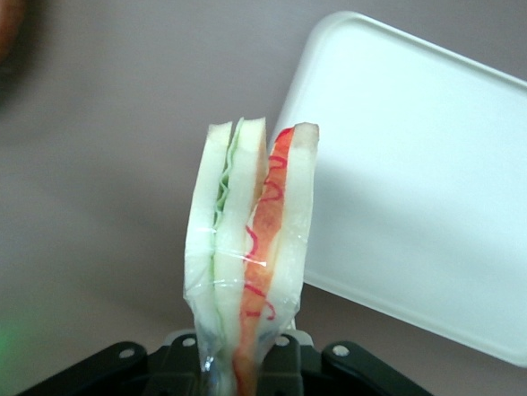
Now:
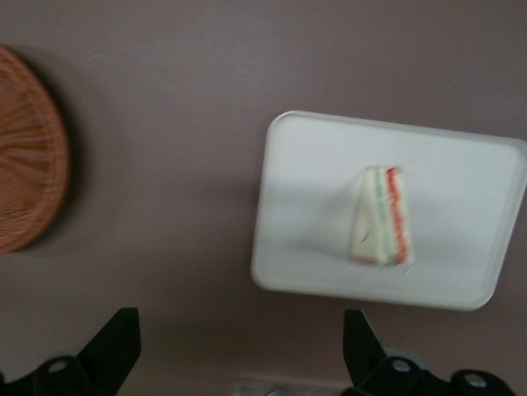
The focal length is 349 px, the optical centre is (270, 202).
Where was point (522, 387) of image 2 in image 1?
out of view
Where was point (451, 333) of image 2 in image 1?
[473, 383]
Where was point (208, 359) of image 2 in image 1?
[152, 327]
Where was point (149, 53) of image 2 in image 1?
out of view
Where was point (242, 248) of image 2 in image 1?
hidden
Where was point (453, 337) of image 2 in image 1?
[475, 388]
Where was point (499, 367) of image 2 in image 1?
out of view
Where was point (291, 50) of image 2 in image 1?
out of view
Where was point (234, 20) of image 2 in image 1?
out of view
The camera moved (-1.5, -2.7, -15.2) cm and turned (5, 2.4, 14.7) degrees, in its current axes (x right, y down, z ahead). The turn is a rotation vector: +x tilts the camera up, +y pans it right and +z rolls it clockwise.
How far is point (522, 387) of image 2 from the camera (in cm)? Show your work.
In image 1: out of view, so can't triangulate
Estimated depth ≈ 57.9 cm
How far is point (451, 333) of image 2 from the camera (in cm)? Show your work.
In image 1: (473, 383)
Lens distortion: small
Without the rotation = (473, 383) rotated by (-5, -2.4, -14.7) degrees = (506, 360)
Parallax in x = 506 - 451 = 55 px
Pixels from centre = 506 - 270 = 236 px
Depth = (focal length × move right - pixels from centre × move ahead) / parallax = (349 × (-1.5) - 236 × (-15.2)) / 55 = (-523.5 - (-3587.2)) / 55 = 3063.7 / 55 = 55.7 cm
